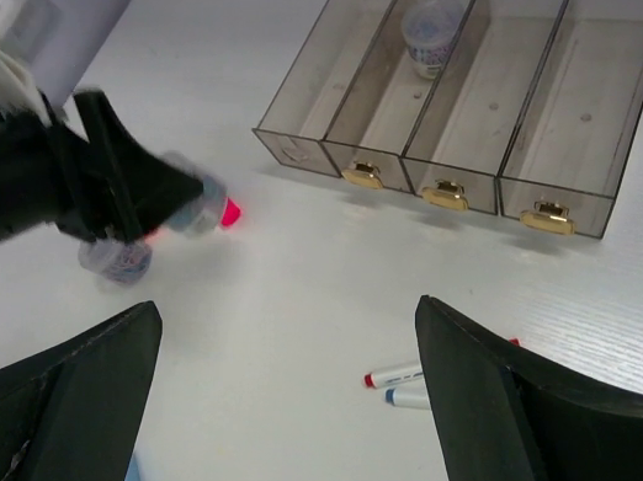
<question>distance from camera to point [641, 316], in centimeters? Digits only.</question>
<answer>35.1</answer>
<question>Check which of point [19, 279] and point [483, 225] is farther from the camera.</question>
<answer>point [19, 279]</answer>
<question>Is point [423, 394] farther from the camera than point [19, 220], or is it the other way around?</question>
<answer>point [423, 394]</answer>
